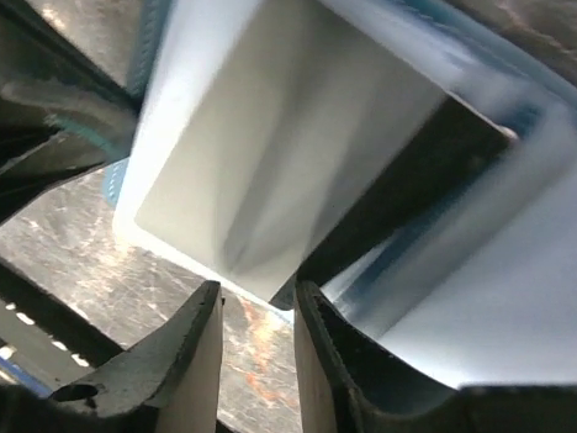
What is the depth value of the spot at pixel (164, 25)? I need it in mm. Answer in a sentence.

The spot at pixel (164, 25) is at a depth of 124 millimetres.

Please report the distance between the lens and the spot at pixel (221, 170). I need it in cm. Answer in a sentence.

Measured from the camera, the spot at pixel (221, 170) is 13.1 centimetres away.

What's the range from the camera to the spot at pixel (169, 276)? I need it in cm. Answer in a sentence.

The depth of the spot at pixel (169, 276) is 18.4 centimetres.

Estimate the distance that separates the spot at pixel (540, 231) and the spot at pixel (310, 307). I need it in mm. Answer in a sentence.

The 3D distance between the spot at pixel (540, 231) and the spot at pixel (310, 307) comes to 49 millimetres.

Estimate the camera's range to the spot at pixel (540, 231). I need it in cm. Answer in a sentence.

In this image, the depth of the spot at pixel (540, 231) is roughly 10.7 centimetres.

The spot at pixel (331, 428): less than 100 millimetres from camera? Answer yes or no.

Yes.

